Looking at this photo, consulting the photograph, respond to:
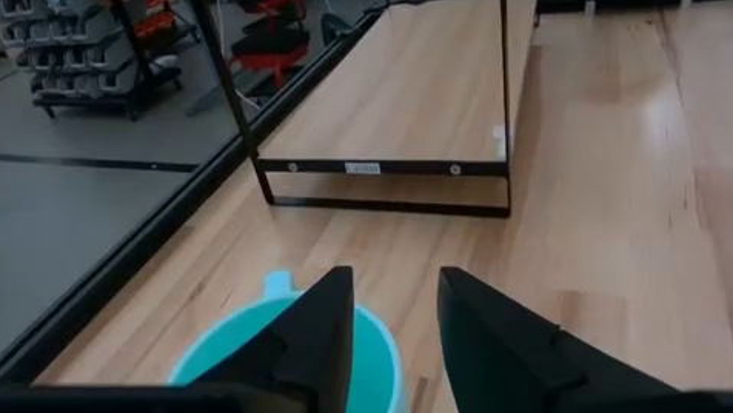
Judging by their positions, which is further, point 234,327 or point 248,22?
point 248,22

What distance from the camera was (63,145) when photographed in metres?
2.625

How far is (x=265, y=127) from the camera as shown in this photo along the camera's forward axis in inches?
20.58

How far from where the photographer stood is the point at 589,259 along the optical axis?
1.012 ft

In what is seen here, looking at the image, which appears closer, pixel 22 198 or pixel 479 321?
pixel 479 321

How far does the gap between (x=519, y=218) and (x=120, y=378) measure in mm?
280

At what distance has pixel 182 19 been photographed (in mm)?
3352

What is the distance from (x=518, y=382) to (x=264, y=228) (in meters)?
0.349

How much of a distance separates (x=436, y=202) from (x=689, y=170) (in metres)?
0.180

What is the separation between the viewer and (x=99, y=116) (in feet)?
9.473

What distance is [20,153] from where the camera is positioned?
8.710ft

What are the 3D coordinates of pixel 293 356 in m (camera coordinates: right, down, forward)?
(-0.010, 0.020, 0.066)

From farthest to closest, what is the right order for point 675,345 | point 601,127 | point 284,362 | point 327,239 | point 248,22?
1. point 248,22
2. point 601,127
3. point 327,239
4. point 675,345
5. point 284,362

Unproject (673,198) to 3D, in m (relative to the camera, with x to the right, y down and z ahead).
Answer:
(0.208, -0.006, 0.338)

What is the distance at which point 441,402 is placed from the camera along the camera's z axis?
0.827ft

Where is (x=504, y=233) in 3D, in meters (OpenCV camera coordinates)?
(0.094, 0.019, 0.343)

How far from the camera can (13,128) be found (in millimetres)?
2984

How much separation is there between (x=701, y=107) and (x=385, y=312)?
326 mm

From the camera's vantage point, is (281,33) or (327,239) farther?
(281,33)

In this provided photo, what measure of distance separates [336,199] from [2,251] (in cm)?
203.7

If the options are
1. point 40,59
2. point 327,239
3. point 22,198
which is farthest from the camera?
point 40,59

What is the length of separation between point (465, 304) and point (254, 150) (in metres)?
0.339

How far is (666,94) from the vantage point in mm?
444
